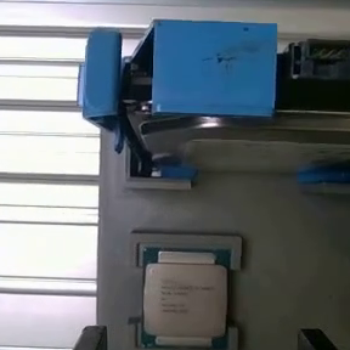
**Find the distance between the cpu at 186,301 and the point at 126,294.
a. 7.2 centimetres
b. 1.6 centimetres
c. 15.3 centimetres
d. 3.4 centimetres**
d

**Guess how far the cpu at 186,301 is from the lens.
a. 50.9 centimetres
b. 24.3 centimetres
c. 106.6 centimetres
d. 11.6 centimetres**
b

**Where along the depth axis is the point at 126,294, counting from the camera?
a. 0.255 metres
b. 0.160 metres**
a

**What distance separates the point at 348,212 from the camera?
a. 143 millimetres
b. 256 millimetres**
b

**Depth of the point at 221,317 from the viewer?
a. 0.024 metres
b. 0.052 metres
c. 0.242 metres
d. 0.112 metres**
c

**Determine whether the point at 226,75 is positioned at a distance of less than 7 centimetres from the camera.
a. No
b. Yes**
a

